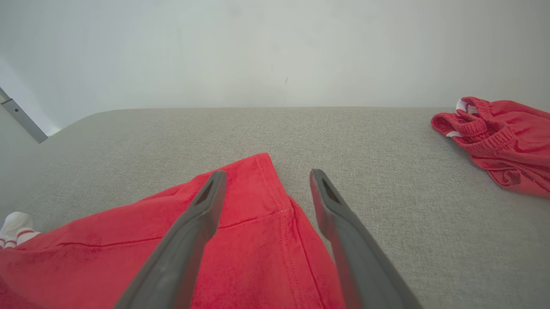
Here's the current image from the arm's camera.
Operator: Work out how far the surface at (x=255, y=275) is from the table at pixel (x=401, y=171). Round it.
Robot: I'd say 20 centimeters.
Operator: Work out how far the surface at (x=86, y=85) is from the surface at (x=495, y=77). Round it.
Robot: I'd say 117 centimeters.
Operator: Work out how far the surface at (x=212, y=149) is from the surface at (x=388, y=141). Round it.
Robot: I'd say 25 centimeters.
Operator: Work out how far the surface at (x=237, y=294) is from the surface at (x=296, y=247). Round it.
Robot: I'd say 6 centimeters.
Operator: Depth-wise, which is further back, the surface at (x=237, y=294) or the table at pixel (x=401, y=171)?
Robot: The table at pixel (x=401, y=171), it's more distant.
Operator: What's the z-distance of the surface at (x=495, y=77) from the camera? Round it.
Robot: That's 41 centimeters.
